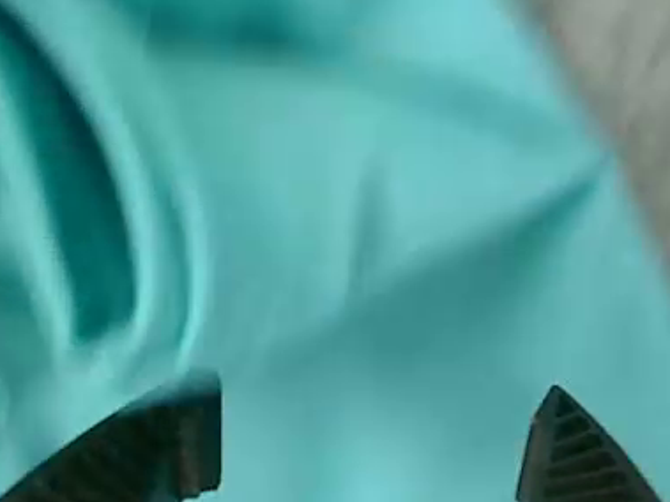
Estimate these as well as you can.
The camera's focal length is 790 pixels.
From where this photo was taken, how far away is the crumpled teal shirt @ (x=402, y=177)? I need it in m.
0.128 meters
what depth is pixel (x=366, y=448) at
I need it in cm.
15.5 centimeters
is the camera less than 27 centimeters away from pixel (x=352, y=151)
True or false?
True
